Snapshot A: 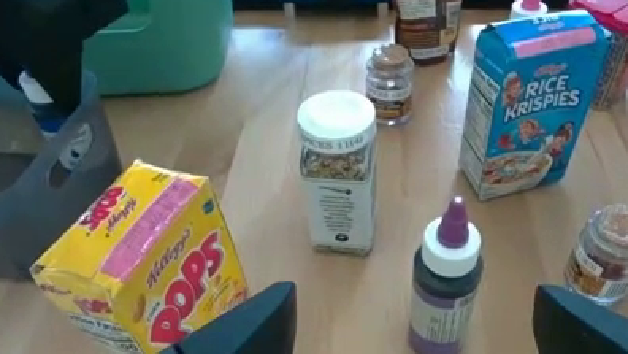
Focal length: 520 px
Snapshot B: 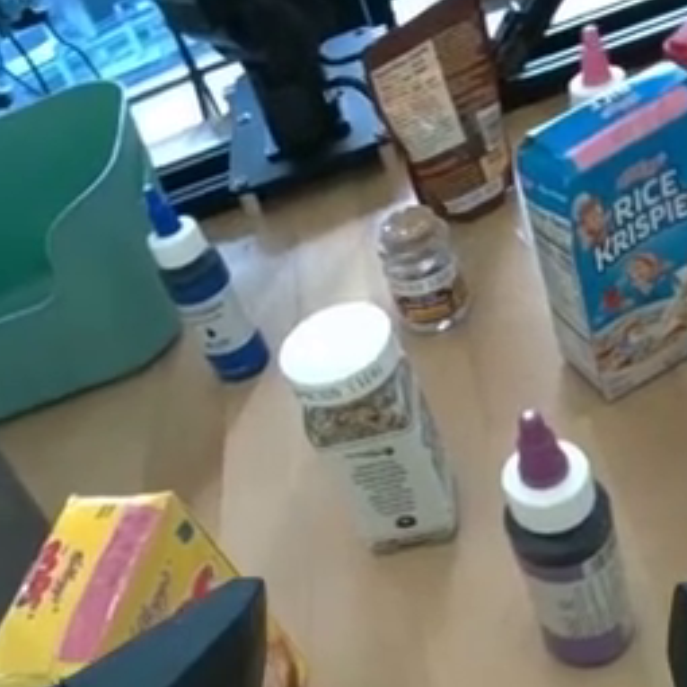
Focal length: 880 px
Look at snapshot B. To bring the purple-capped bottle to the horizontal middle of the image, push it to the left.
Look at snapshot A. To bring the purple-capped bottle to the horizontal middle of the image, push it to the left.
